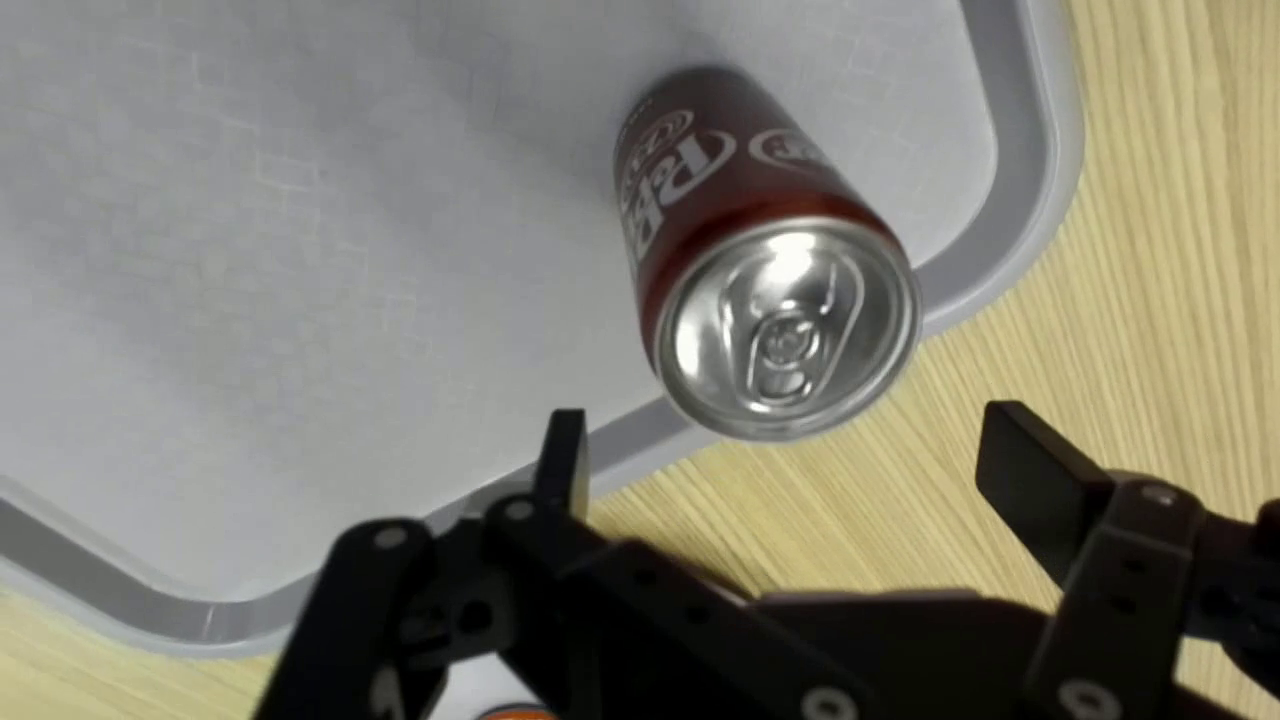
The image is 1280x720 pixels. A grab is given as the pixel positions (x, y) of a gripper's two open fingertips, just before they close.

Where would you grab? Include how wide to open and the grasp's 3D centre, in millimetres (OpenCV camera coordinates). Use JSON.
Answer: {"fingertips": [[604, 345], [912, 190]], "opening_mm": 77, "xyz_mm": [24, -21, 167]}

